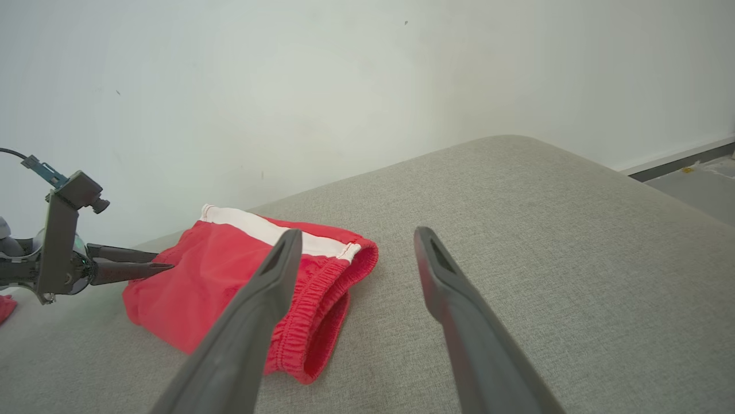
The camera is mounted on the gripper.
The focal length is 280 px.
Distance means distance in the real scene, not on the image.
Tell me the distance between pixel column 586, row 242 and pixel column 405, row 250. 15.3 cm
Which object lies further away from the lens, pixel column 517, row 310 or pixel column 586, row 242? pixel column 586, row 242
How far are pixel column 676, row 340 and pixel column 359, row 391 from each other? 19.7 cm
